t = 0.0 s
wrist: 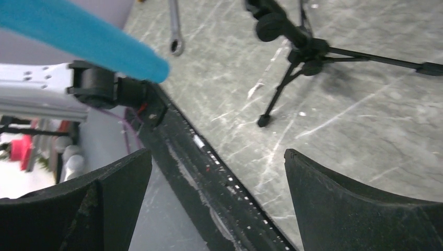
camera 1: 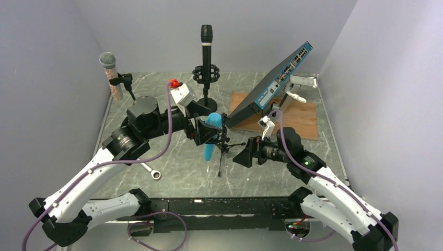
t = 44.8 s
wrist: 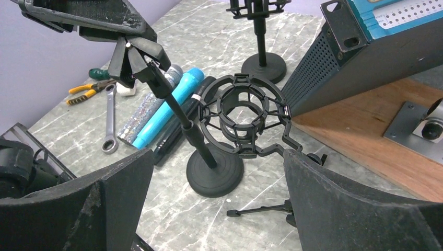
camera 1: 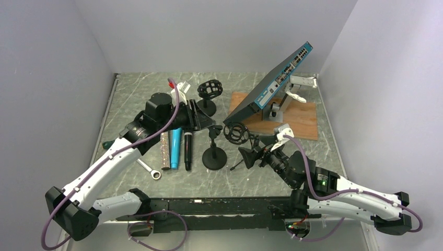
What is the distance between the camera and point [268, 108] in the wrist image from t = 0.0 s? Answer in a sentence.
I'd say 30.1cm.
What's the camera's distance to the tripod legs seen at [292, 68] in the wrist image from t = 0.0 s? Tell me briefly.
Looks like 25.0cm.
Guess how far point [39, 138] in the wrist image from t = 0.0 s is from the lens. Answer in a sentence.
It's roughly 108.7cm from the lens.
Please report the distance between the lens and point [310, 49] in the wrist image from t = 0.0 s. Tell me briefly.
22.6cm.
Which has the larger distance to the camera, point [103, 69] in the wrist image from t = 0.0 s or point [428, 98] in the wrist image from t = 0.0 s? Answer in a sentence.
That's point [103, 69] in the wrist image from t = 0.0 s.
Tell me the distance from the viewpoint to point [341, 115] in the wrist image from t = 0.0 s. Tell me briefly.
26.2cm or so.
